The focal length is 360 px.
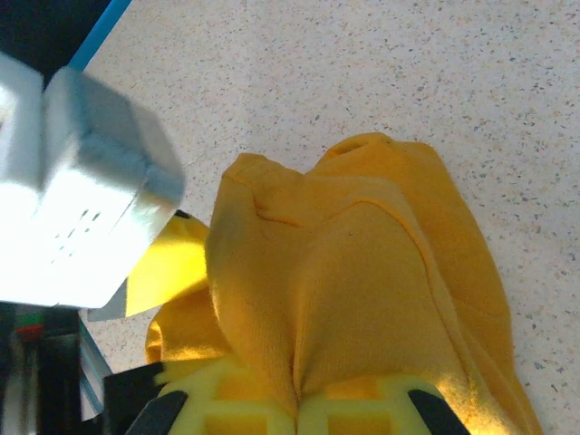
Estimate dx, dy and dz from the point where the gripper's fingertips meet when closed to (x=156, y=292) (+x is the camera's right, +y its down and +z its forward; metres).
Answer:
(-0.066, 0.000, 0.077)

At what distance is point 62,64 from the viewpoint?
0.546 metres

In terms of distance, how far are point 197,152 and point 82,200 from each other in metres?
0.299

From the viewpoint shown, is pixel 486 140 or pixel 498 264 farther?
pixel 486 140

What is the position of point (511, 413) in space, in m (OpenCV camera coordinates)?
(0.103, 0.090, 0.163)

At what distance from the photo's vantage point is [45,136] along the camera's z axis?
0.069 metres

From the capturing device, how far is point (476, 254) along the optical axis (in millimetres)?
207

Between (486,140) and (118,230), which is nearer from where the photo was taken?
(118,230)

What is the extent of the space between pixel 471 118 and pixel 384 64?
0.286 ft

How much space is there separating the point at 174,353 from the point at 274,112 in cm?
23.5

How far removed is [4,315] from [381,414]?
107 millimetres

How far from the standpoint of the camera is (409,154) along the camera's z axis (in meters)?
0.230

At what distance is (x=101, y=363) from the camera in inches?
13.11

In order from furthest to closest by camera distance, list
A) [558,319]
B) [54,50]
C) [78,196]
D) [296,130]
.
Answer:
[54,50] > [296,130] > [558,319] > [78,196]

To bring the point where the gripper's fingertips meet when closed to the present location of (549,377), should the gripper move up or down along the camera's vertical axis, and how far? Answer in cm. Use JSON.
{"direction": "down", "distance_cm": 5.1}

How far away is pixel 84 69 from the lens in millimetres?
506

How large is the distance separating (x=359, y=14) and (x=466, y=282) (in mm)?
253

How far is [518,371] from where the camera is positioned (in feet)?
0.649

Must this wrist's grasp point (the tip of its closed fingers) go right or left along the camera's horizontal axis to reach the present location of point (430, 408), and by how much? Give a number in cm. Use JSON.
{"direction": "right", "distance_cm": 2.2}

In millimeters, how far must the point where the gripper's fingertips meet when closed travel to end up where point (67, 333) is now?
69

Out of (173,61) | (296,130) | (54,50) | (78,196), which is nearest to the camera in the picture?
(78,196)

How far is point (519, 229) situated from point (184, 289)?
0.201m

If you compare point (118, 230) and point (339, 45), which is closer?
point (118, 230)

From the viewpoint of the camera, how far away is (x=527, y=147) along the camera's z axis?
228 millimetres

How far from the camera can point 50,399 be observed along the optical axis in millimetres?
104

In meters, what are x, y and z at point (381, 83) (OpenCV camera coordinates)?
(0.073, -0.112, 0.289)

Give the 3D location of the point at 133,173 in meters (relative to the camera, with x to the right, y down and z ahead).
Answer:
(-0.033, -0.010, 0.073)
